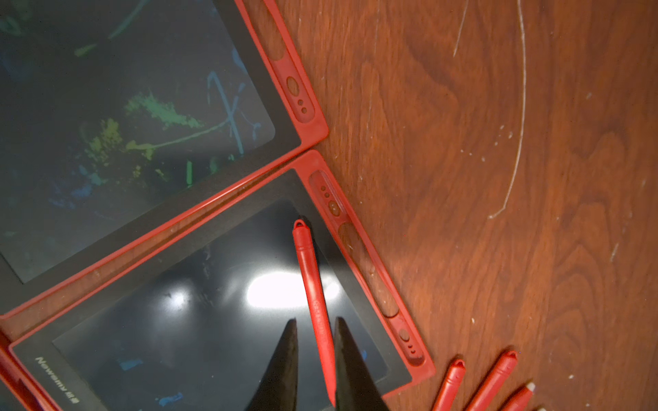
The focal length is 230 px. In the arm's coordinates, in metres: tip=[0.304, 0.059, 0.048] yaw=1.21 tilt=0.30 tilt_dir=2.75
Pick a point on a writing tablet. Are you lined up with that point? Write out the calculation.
Writing tablet: pixel (143, 338)
Going straight down, the gripper lands at: (321, 289)
Error right in the image: about -0.106 m
Error up in the image: about -0.034 m
Image right, in the arm's axes = (cos(yaw), sin(yaw)) = (cos(1.21), sin(1.21)) = (0.353, 0.936)
Image up, in the arm's axes = (-sin(yaw), cos(yaw)) = (-0.936, 0.353)
Move = error right * image right + error up * image up = -0.106 * (0.353, 0.936) + (-0.034) * (-0.936, 0.353) = (-0.006, -0.111) m
New position = tip + move = (0.304, 0.059) + (-0.006, -0.111) = (0.298, -0.052) m
Distance to move = sqrt((-0.006)^2 + (-0.111)^2) = 0.111 m
Lined up (within 0.02 m)? 0.111 >= 0.02, so no
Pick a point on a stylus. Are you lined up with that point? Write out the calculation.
Stylus: pixel (314, 284)
Going straight down, the gripper lands at: (321, 289)
Error right in the image: about -0.003 m
Error up in the image: about 0.003 m
Image right, in the arm's axes = (cos(yaw), sin(yaw)) = (cos(1.21), sin(1.21)) = (0.353, 0.936)
Image up, in the arm's axes = (-sin(yaw), cos(yaw)) = (-0.936, 0.353)
Move = error right * image right + error up * image up = -0.003 * (0.353, 0.936) + 0.003 * (-0.936, 0.353) = (-0.004, -0.002) m
New position = tip + move = (0.304, 0.059) + (-0.004, -0.002) = (0.300, 0.057) m
Distance to move = sqrt((-0.004)^2 + (-0.002)^2) = 0.004 m
Lined up (within 0.02 m)? 0.004 < 0.02, so yes
